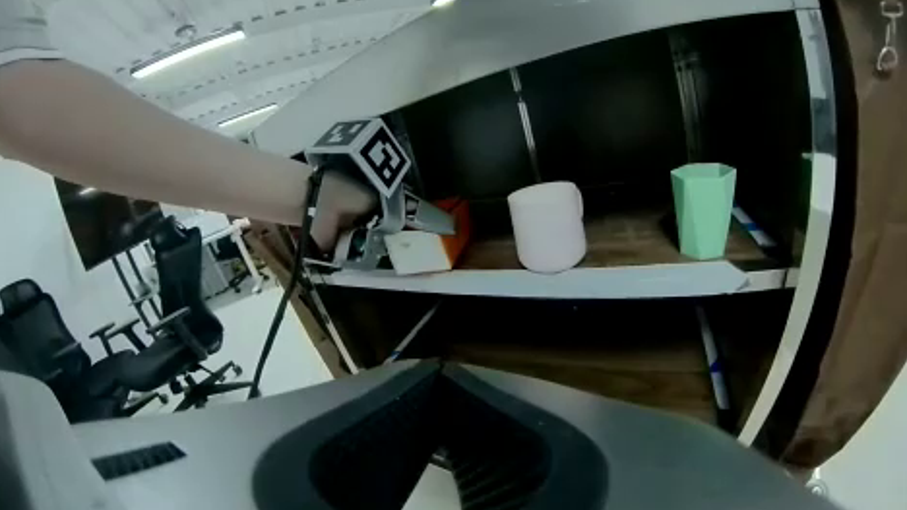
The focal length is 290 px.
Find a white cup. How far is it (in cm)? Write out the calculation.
Pixel: (545, 225)
Edges: (515, 231), (582, 224)
Size in the image = sqrt((582 - 515)^2 + (231 - 224)^2) = 67 px
Actual size: about 7.9 cm
Depth = focal length * actual size / size in the image = 290 * 7.9 / 67 = 34.2 cm
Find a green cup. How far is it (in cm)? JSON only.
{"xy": [704, 208], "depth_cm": 24.1}
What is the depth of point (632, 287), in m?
0.28
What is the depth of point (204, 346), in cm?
110.6
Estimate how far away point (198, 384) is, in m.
1.19
